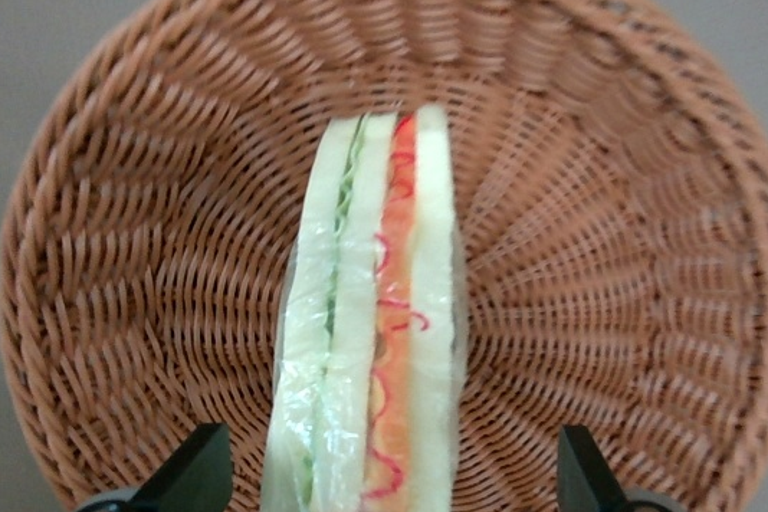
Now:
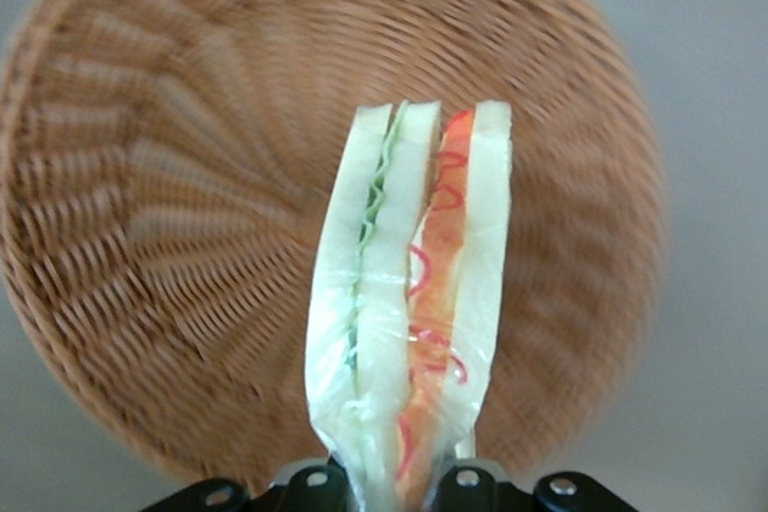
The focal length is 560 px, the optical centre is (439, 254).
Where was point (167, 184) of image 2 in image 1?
[221, 235]
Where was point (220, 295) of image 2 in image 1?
[250, 371]
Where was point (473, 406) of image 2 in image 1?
moved
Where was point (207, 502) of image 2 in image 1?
on the gripper
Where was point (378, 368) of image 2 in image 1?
moved
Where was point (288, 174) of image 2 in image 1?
hidden
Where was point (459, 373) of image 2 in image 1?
moved
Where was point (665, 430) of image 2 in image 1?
out of view
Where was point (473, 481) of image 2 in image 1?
on the gripper
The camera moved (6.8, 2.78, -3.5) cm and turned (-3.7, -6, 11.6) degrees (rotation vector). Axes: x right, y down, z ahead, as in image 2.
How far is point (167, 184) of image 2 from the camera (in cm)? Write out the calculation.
Match in image 1: (221, 235)
Lens distortion: small
Without the rotation = (221, 235) rotated by (3.7, 6, -11.6) degrees = (282, 237)
Disparity in x = 282 - 167 = 115 px
Pixels from centre = 282 - 439 = -157 px
Depth = (focal length * move right - pixels from centre * move ahead) / disparity = (560 * 6.8 - (-157) * (-3.5)) / 115 = (3808 - 549.5) / 115 = 3258.5 / 115 = 28.3 cm
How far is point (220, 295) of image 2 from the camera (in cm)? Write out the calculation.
Match in image 1: (250, 371)
Lens distortion: small
Without the rotation = (250, 371) rotated by (3.7, 6, -11.6) degrees = (337, 360)
Disparity in x = 337 - 220 = 117 px
Pixels from centre = 337 - 439 = -102 px
Depth = (focal length * move right - pixels from centre * move ahead) / disparity = (560 * 6.8 - (-102) * (-3.5)) / 117 = (3808 - 357) / 117 = 3451 / 117 = 29.5 cm
